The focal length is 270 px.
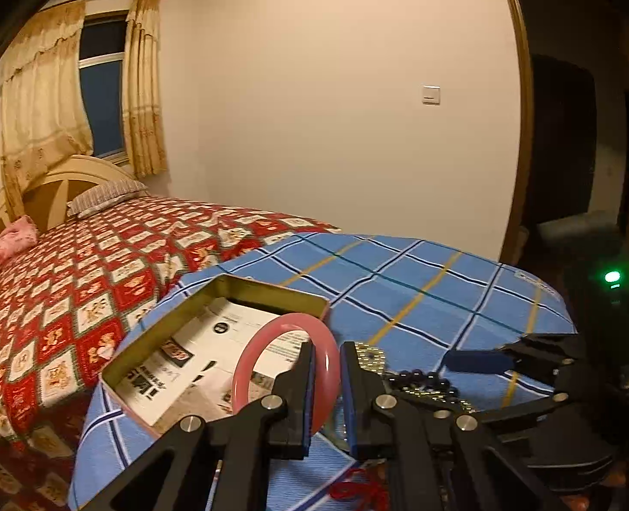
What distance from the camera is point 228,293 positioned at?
0.328 metres

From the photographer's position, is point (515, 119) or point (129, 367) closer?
point (129, 367)

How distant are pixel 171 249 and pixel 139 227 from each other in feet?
1.378

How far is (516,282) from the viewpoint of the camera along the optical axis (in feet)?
1.070

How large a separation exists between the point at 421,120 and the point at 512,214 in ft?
2.029

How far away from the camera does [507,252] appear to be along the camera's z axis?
3.429 feet

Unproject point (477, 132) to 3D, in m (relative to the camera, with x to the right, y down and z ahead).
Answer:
(0.728, -0.583, 0.947)

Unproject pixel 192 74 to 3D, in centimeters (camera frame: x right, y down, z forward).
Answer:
(-113.3, -170.5, 183.8)

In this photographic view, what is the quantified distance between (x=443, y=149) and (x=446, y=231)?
412mm

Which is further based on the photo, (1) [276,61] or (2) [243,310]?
(1) [276,61]

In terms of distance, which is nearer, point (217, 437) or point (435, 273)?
point (217, 437)

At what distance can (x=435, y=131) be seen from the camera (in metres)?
1.073

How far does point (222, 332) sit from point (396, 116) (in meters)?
1.285

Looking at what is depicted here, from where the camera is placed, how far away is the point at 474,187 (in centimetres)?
105.8

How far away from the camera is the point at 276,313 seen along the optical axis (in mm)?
313

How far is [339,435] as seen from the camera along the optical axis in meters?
0.171

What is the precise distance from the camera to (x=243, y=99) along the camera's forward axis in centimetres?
169.2

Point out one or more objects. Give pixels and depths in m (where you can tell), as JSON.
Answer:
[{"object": "open tin box", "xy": [167, 330], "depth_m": 0.237}, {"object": "pink bangle", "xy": [254, 352]}, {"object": "red patterned quilt", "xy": [64, 296]}, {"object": "doorway", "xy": [573, 158]}]
